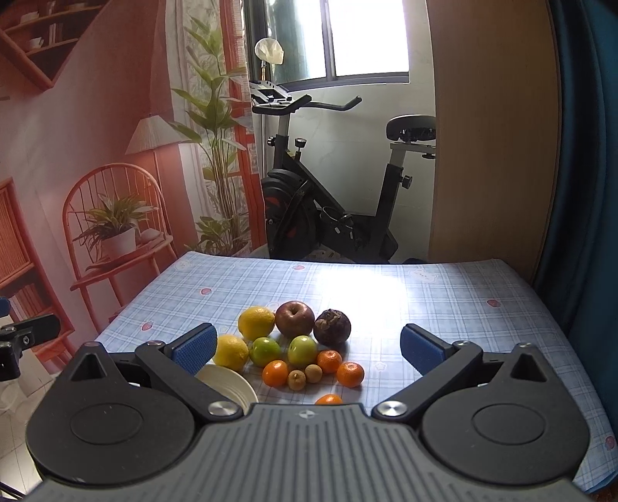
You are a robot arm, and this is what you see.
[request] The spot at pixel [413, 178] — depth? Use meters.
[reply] approx. 1.293 m
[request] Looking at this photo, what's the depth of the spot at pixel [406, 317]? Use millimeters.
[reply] approx. 485 mm
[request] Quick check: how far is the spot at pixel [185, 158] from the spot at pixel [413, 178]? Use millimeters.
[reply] approx. 1032 mm
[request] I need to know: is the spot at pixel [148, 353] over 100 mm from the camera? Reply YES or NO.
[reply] NO
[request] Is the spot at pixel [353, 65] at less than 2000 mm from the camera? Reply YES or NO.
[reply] YES
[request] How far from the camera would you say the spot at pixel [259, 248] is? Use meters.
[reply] approx. 1.457 m
